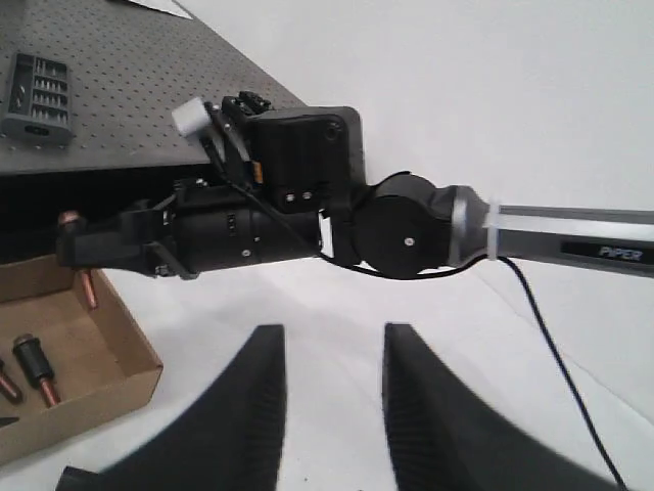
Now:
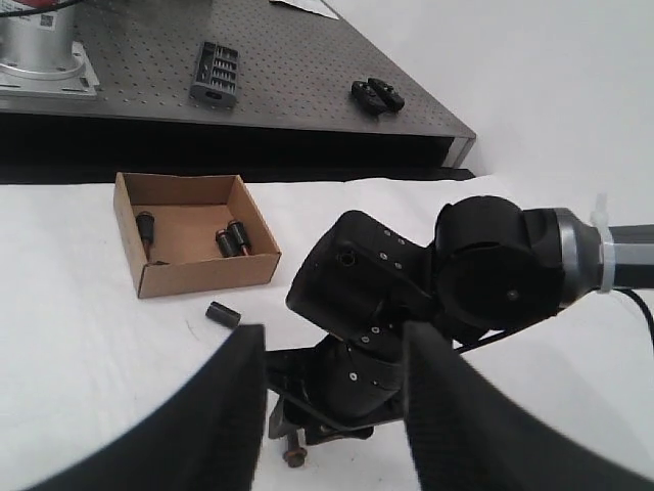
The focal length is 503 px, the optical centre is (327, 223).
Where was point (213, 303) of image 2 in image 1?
[66, 469]
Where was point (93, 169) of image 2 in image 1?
out of view
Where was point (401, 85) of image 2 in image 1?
[275, 97]
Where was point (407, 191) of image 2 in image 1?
hidden
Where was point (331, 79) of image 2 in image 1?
[195, 94]
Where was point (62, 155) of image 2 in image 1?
out of view
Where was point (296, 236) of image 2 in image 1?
[179, 317]
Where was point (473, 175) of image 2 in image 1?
hidden
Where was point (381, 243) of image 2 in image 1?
moved
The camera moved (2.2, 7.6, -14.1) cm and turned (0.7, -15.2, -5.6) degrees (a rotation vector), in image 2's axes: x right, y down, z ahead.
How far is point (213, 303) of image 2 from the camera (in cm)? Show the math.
Same point in image 1: (66, 469)
Lens distortion: small
With the camera's turn undone = (66, 469) rotated by (-0.7, 15.2, 5.6) degrees = (197, 434)
Disparity in y = 434 − 303 = 131 px
Pixels from centre = 434 − 223 = 211 px
Depth = (focal length × move down − pixels from centre × move ahead) / disparity = (503 × 7.6 − 211 × (-14.1)) / 131 = (3822.8 − (-2975.1)) / 131 = 6797.9 / 131 = 51.9 cm
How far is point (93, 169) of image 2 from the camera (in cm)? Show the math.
Same point in image 1: out of view, so can't triangulate
Depth ≈ 66.7 cm
